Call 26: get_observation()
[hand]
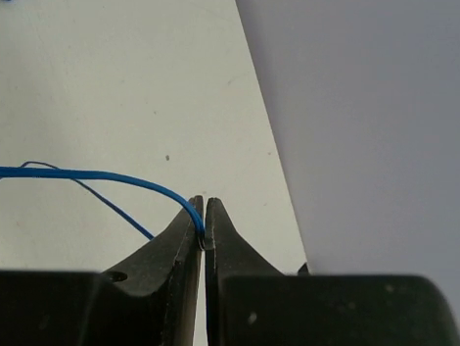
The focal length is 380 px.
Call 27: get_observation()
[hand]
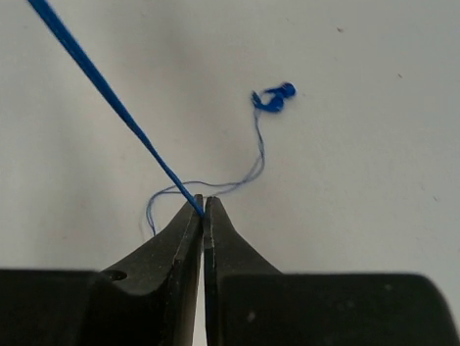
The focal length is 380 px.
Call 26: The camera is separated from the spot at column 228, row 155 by twenty-one inches.
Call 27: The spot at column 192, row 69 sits seventeen inches from the camera.
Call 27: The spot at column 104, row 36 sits seventeen inches from the camera.
